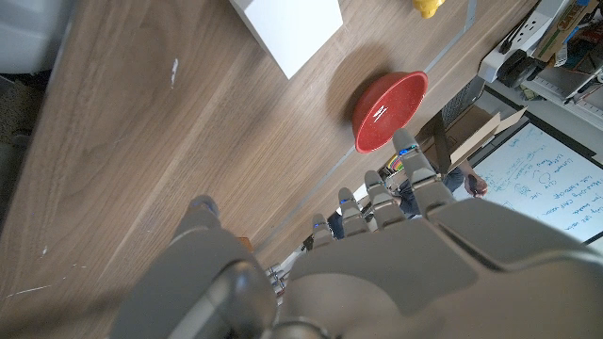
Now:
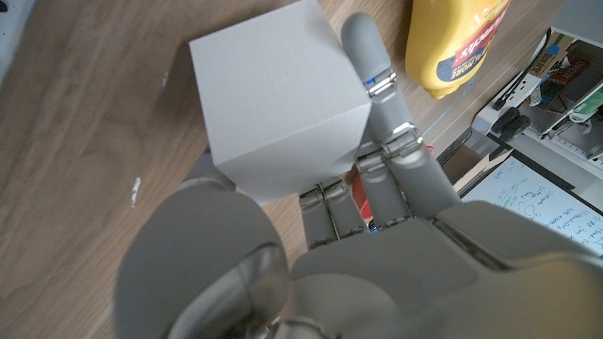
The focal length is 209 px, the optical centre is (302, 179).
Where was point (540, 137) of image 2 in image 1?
[563, 102]
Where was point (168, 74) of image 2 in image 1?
out of view
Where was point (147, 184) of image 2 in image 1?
[183, 66]
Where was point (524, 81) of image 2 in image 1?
[533, 21]
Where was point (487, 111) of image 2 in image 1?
[493, 55]
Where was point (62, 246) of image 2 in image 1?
[125, 113]
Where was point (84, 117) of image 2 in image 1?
out of view
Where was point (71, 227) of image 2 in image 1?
[131, 96]
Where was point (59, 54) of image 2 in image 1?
out of view
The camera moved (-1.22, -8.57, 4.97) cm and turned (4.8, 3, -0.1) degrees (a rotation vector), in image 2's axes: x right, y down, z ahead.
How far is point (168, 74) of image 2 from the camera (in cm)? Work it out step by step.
In image 1: out of view, so can't triangulate
Depth by eye: about 11.7 cm
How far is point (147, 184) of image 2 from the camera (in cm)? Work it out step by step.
In image 1: (183, 66)
Lens distortion: small, but non-square pixels can throw off triangulation
Depth by eye: about 15.3 cm
